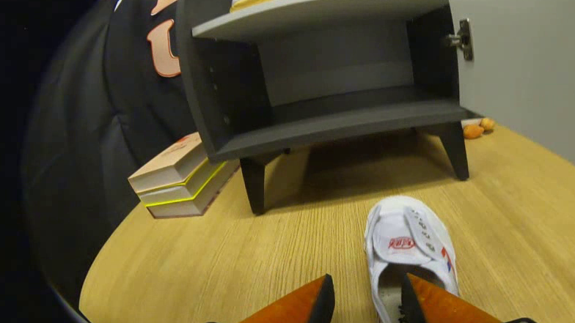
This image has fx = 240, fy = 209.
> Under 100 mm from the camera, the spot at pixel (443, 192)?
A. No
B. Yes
A. No
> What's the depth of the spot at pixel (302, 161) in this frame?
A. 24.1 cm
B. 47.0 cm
B. 47.0 cm
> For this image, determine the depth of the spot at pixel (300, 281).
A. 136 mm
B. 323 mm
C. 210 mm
C. 210 mm
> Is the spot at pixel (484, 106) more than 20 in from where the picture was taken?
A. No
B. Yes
A. No
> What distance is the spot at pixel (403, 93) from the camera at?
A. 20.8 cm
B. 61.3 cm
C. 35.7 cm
C. 35.7 cm
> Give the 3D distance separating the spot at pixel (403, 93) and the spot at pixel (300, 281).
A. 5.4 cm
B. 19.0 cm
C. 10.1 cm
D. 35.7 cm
D. 35.7 cm
